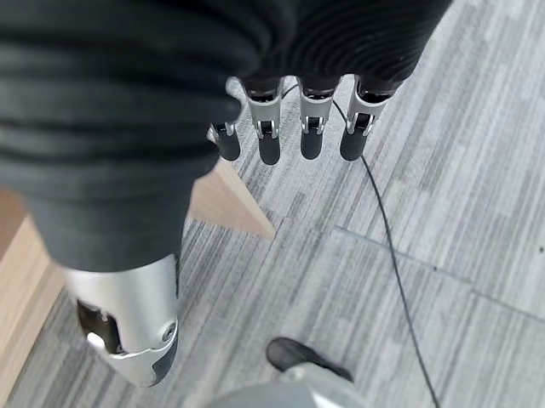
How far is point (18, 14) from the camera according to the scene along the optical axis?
3.9 cm

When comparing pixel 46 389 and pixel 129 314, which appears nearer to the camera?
pixel 129 314

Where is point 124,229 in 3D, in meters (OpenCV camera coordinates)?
(-0.031, 0.003, 0.062)

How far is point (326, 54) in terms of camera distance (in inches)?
3.11

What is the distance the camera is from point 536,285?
0.485 metres

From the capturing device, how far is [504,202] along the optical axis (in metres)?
0.514

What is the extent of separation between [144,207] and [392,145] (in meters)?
0.599

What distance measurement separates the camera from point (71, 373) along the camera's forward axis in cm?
53.5

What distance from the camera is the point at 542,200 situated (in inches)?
20.07

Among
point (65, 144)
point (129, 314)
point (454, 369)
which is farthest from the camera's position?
point (454, 369)

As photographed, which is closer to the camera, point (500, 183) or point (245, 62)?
point (245, 62)

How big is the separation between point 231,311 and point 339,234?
0.264 metres

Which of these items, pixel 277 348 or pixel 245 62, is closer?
pixel 245 62

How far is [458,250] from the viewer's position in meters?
0.506

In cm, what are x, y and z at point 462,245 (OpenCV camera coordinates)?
(38.3, 5.3, 50.7)

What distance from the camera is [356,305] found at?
20.04 inches

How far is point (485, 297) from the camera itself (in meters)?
0.489

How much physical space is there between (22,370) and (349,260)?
0.694 metres

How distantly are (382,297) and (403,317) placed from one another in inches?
1.94

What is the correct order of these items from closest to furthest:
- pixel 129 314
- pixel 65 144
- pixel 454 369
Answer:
pixel 65 144
pixel 129 314
pixel 454 369

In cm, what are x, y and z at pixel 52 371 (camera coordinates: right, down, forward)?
(-41.9, 31.2, 53.8)

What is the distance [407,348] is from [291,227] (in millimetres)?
305

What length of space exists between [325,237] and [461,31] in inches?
21.87
